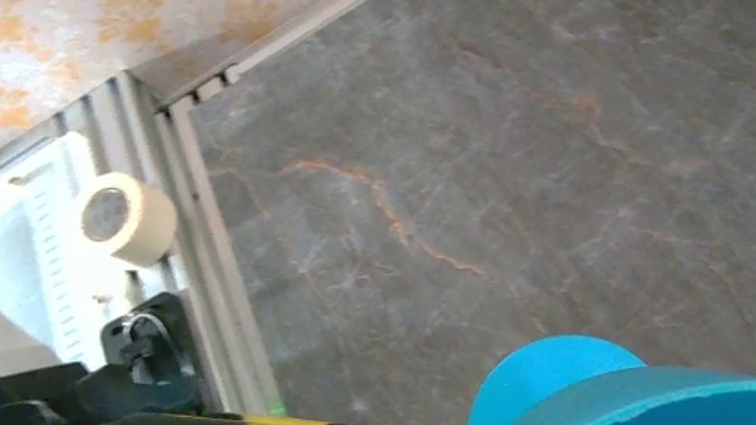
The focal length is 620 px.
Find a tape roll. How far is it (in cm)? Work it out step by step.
Pixel: (125, 217)
Edge pixels: (81, 199), (172, 240)
Apparent span = √((172 − 81)² + (240 − 199)²) = 100 px
Real span ≈ 7.1 cm
Distance from the camera = focal length × real span / apparent span = 620 × 7.1 / 100 = 44.0 cm
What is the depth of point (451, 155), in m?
0.421
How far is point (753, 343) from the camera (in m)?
0.341
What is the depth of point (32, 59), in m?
0.486
